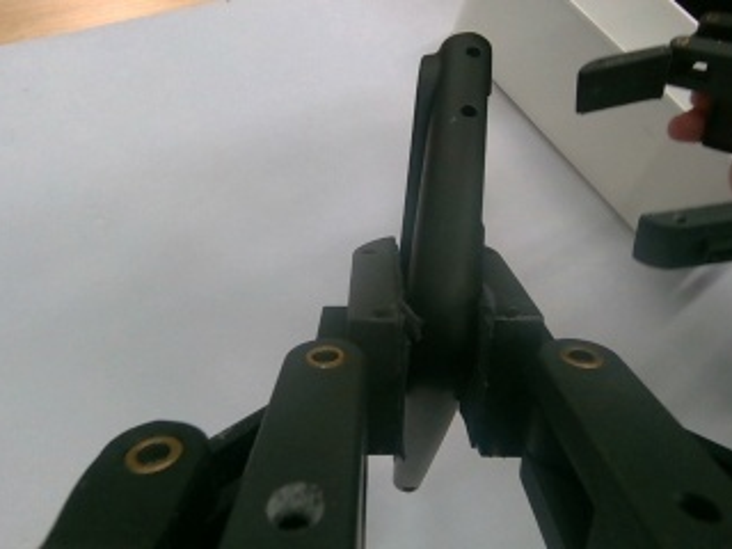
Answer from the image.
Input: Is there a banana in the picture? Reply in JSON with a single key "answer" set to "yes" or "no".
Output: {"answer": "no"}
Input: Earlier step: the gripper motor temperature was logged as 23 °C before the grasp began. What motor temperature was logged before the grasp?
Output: 23 °C
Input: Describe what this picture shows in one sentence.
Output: A black gripper holds a thin dark object upright over a white surface, with a white box-like object and parts of another black gripper on the right.
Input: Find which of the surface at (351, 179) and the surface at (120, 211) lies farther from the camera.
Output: The surface at (351, 179)
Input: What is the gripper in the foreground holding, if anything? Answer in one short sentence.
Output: It is holding a thin, dark object with small round holes along its edge.
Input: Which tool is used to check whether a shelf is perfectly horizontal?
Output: A spirit level
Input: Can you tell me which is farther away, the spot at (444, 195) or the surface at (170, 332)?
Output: The surface at (170, 332)
